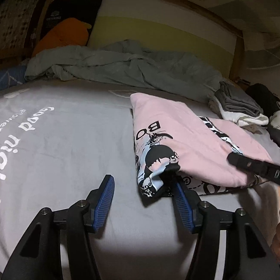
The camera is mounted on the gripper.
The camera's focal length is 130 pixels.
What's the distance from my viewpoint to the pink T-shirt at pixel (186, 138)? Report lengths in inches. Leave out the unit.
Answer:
5.7
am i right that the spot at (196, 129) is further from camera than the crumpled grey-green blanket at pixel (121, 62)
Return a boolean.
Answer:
false
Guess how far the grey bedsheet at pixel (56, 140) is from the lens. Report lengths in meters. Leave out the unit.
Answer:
0.137
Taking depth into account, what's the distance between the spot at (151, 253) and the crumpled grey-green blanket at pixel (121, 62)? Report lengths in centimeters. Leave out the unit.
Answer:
72.1
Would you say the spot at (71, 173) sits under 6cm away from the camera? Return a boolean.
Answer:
false
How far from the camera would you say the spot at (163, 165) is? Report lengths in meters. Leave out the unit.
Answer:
0.101
